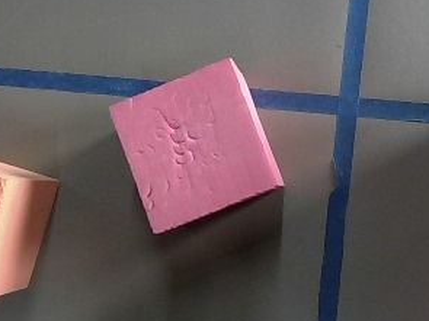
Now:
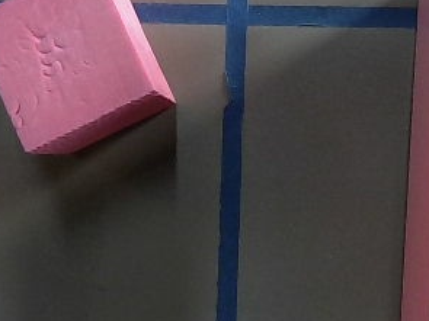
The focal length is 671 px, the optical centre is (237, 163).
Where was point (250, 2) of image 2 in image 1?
[362, 95]
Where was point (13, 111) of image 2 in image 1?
[145, 194]
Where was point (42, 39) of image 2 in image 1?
[177, 130]
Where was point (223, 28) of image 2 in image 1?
[334, 118]
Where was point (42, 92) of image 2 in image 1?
[173, 178]
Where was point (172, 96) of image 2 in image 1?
[282, 180]
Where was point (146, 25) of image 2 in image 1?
[261, 111]
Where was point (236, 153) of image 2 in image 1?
[339, 238]
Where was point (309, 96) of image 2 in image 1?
[413, 189]
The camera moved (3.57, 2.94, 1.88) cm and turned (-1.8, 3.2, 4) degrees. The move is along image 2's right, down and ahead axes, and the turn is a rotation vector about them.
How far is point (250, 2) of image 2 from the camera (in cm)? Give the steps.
In image 1: (362, 95)
Lens distortion: small
With the camera's turn undone = (362, 95) rotated by (1.8, -3.2, -4) degrees = (318, 67)
Parallax in x = 318 − 250 = 68 px
Pixels from centre = 318 − 237 = 81 px
Depth = (focal length × move right − pixels from centre × move ahead) / parallax = (671 × 3.57 − 81 × 1.88) / 68 = (2395.47 − 152.28) / 68 = 2243.19 / 68 = 33.0 cm
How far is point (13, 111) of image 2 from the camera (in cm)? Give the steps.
In image 1: (145, 194)
Lens distortion: small
With the camera's turn undone = (145, 194) rotated by (1.8, -3.2, -4) degrees = (108, 181)
Parallax in x = 108 − 13 = 95 px
Pixels from centre = 108 − 237 = -129 px
Depth = (focal length × move right − pixels from centre × move ahead) / parallax = (671 × 3.57 − (-129) × 1.88) / 95 = (2395.47 − (-242.52)) / 95 = 2637.99 / 95 = 27.8 cm
